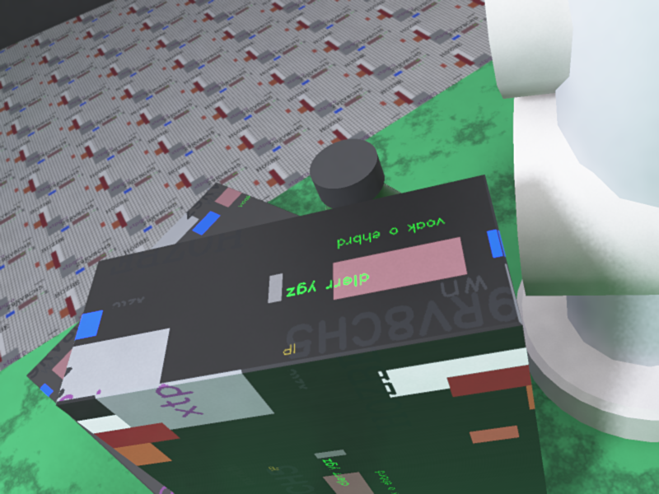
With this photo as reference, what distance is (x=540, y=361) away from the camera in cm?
36.3

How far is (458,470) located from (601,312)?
5.06 inches

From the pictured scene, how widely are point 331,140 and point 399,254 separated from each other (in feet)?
5.94

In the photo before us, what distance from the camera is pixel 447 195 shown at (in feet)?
0.69

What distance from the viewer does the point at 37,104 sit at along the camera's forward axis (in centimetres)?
274.4

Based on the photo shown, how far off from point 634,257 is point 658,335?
80 millimetres

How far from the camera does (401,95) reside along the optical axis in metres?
2.02

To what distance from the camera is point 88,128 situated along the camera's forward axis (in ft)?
8.14

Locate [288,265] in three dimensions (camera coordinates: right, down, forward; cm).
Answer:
(-1.4, 0.6, 21.3)

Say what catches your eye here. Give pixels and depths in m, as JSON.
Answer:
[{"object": "box", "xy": [317, 355], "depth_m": 0.187}]

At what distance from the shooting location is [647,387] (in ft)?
1.10

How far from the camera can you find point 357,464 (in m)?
0.24

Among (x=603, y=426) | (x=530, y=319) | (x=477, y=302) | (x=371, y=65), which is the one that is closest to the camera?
(x=477, y=302)

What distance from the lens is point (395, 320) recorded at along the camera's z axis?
0.19m

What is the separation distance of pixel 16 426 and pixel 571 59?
0.47 meters

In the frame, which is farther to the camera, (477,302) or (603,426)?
(603,426)

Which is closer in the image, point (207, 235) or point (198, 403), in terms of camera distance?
point (198, 403)

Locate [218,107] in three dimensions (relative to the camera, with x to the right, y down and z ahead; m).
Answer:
(-0.398, -0.501, 2.296)
